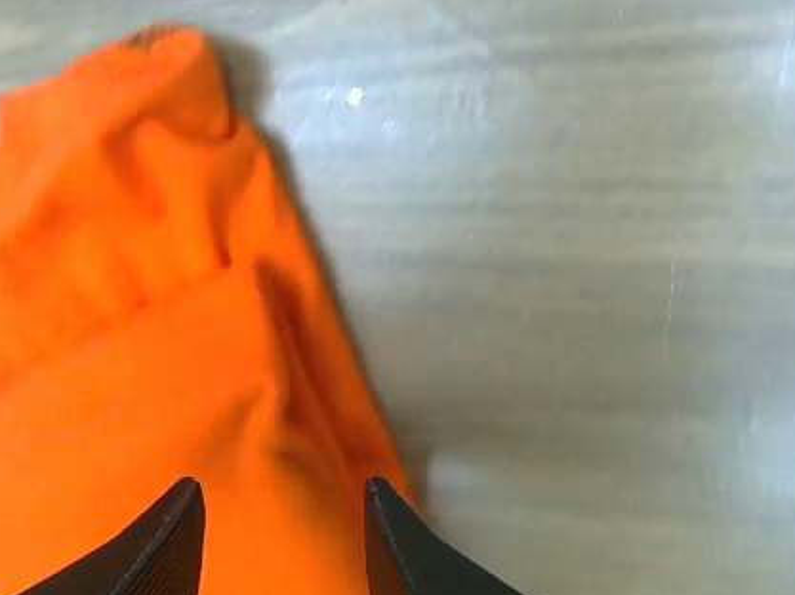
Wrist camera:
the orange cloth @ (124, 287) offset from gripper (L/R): 37 mm left
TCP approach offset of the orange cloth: 53 mm
